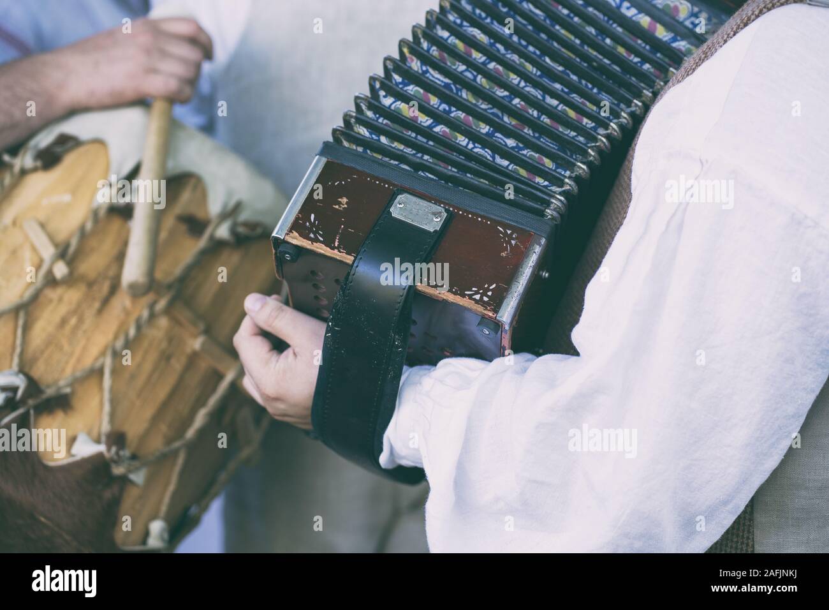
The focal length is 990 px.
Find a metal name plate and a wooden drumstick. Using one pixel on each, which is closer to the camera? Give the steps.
Metal name plate: at (418, 212), depth: about 70.0 cm
Wooden drumstick: at (146, 209), depth: about 82.2 cm
Comparison: 70.0 < 82.2
Closer: metal name plate
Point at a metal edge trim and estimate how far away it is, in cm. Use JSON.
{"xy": [521, 282], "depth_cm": 67.8}
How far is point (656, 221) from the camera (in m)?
0.587
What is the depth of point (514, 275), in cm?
68.0
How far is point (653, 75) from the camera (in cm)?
75.8
